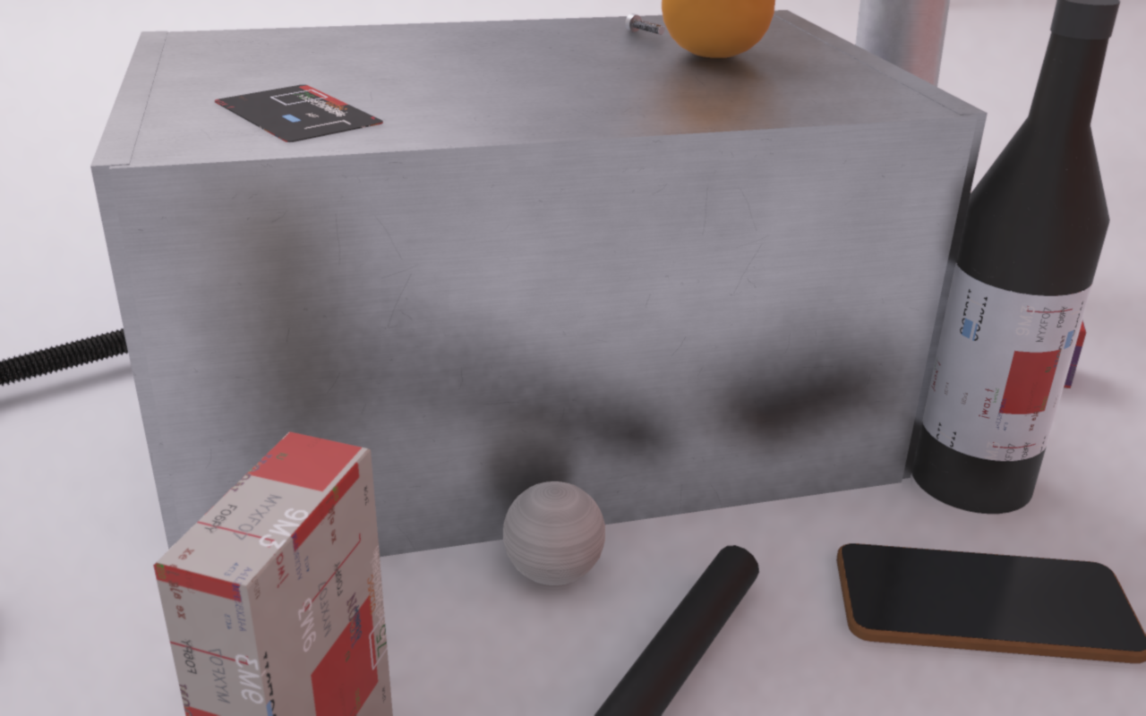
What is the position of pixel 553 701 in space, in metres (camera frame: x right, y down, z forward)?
(-0.009, 0.168, 0.536)

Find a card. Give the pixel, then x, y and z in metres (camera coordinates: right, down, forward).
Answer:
[297,113], at (-0.141, -0.126, 0.561)

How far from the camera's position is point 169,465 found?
565mm

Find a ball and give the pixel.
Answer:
[554, 532]

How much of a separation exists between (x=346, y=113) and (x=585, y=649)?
0.995 feet

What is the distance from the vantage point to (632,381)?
0.612m

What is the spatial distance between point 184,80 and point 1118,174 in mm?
1035

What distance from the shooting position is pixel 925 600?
59.3cm

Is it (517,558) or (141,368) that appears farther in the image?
(517,558)

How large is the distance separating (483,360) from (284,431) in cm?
11.0

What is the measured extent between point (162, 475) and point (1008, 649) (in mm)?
450

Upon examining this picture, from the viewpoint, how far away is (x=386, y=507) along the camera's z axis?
612 mm

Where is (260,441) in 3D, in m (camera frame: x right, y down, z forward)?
(-0.164, 0.044, 0.572)

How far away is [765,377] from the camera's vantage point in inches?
24.94

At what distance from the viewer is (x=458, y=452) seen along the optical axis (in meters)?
0.606

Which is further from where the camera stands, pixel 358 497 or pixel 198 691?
pixel 358 497

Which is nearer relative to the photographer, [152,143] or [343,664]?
[343,664]

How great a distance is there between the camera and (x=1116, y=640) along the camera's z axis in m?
0.569

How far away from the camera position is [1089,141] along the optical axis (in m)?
0.582
